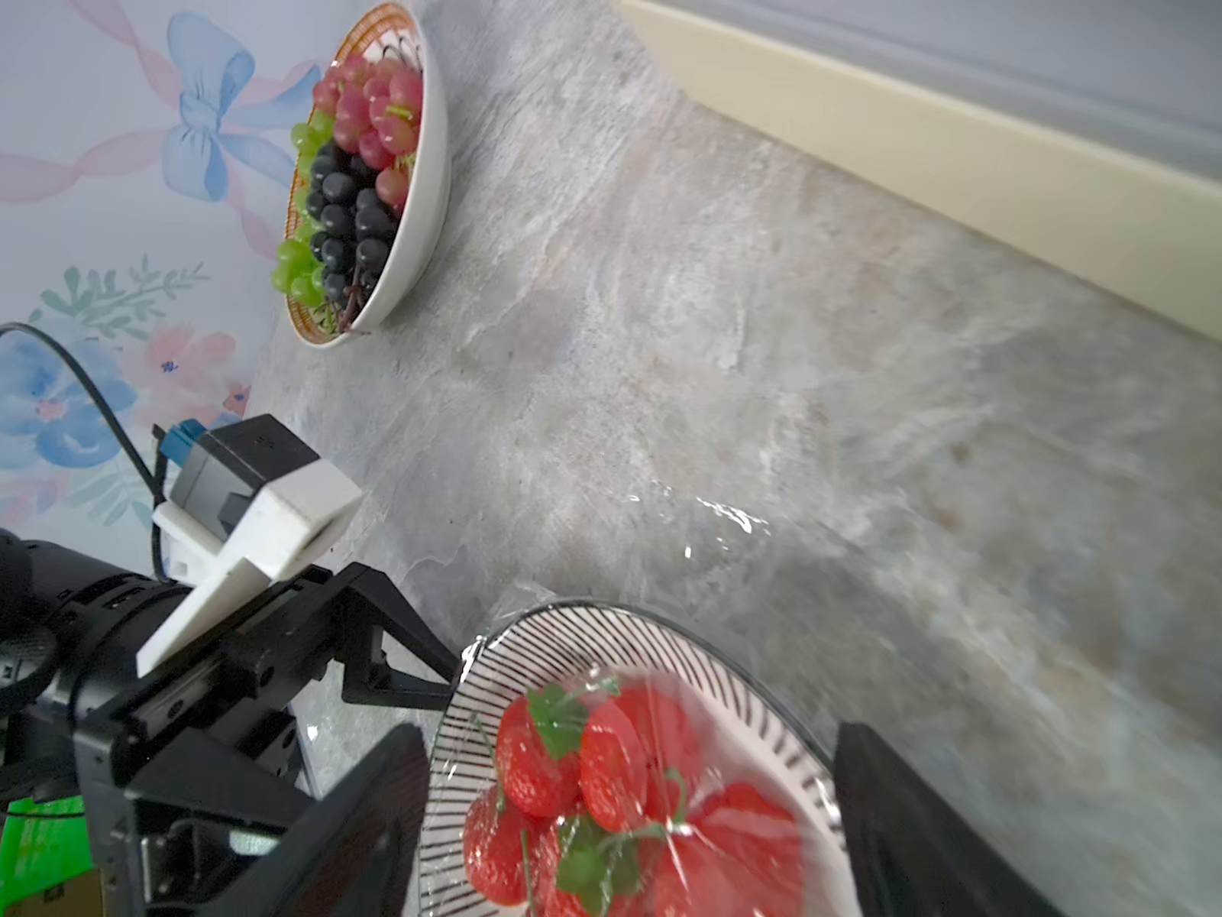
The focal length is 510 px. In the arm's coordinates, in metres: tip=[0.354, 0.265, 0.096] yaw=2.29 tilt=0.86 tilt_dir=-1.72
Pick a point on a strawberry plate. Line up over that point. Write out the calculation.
Strawberry plate: pixel (567, 638)
Spot straight below the gripper: (759, 692)
Offset right in the image ≈ -0.071 m
Offset up in the image ≈ 0.005 m
Image right, in the arm's axes = (cos(yaw), sin(yaw)) = (cos(2.29), sin(2.29)) = (-0.659, 0.752)
Image up, in the arm's axes = (-sin(yaw), cos(yaw)) = (-0.752, -0.659)
Move = offset right × image right + offset up × image up = -0.071 × (-0.659, 0.752) + 0.005 × (-0.752, -0.659) = (0.043, -0.057) m
New position = tip + move = (0.354, 0.265) + (0.043, -0.057) = (0.397, 0.208) m
Length of the move = √(0.043² + (-0.057)²) = 0.071 m
Lined up already (within 0.02 m)? 0.071 ≥ 0.02, so no
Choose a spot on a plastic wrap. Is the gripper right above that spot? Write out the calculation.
Plastic wrap: pixel (628, 791)
Spot straight below the gripper: (759, 692)
Offset right in the image ≈ -0.041 m
Offset up in the image ≈ -0.032 m
Image right, in the arm's axes = (cos(yaw), sin(yaw)) = (cos(2.29), sin(2.29)) = (-0.659, 0.752)
Image up, in the arm's axes = (-sin(yaw), cos(yaw)) = (-0.752, -0.659)
Move = offset right × image right + offset up × image up = -0.041 × (-0.659, 0.752) + (-0.032) × (-0.752, -0.659) = (0.051, -0.010) m
New position = tip + move = (0.354, 0.265) + (0.051, -0.010) = (0.405, 0.255) m
Length of the move = √(0.051² + (-0.010)²) = 0.052 m
Lined up (within 0.02 m)? 0.052 ≥ 0.02, so no
